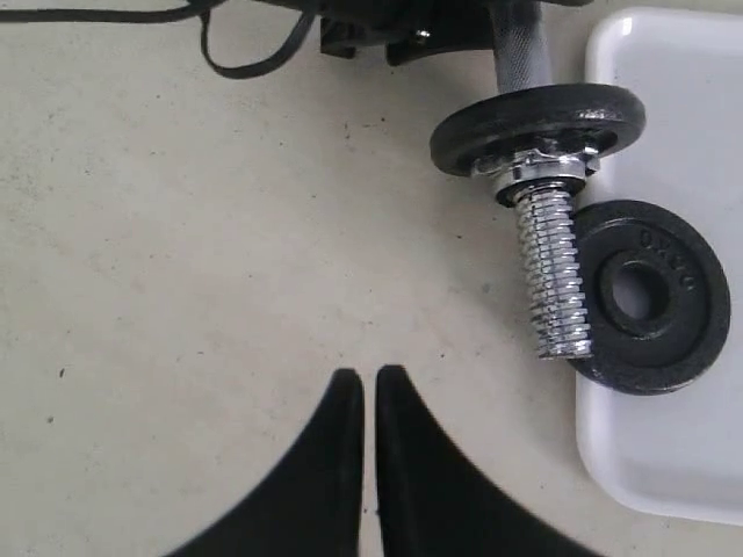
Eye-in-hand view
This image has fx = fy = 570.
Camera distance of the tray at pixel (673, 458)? 27.2 cm
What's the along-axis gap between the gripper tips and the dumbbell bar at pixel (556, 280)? 10.6 cm
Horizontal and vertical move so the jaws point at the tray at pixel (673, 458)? right by 14.5 cm and down by 11.3 cm
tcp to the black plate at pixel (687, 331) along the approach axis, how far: 13.6 cm
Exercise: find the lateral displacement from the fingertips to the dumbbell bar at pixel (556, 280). right by 7.5 cm
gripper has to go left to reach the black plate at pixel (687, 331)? no
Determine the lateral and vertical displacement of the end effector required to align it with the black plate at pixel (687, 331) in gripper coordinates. right by 15.0 cm and down by 5.6 cm
